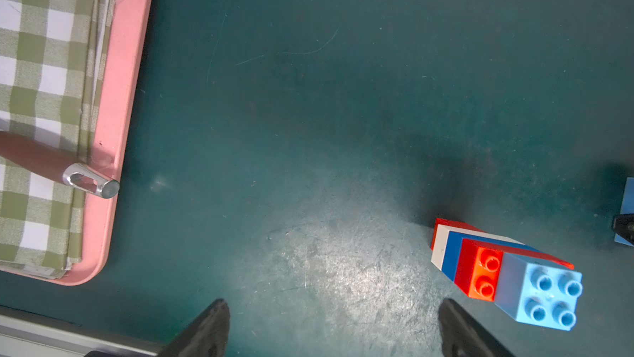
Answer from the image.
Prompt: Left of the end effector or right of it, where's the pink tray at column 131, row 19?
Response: left

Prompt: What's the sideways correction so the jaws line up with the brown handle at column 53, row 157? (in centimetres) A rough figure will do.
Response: 25 left

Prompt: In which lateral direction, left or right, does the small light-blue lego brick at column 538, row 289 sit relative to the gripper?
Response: right

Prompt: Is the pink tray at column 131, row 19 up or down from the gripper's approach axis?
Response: up

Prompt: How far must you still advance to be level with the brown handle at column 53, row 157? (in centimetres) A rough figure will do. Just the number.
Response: 14

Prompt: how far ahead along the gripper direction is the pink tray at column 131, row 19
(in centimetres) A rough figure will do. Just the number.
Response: 20

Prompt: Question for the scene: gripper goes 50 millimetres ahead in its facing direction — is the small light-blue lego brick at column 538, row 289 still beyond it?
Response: No.

